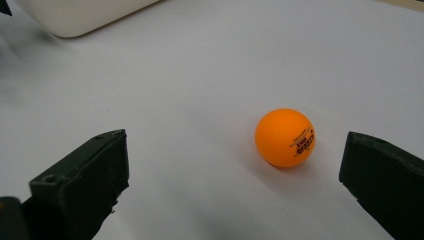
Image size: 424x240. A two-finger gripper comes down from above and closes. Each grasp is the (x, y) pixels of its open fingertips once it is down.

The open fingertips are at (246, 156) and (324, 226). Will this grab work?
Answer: No

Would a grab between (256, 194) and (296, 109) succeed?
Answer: Yes

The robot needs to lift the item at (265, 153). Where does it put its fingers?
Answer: [[241, 131], [324, 164]]

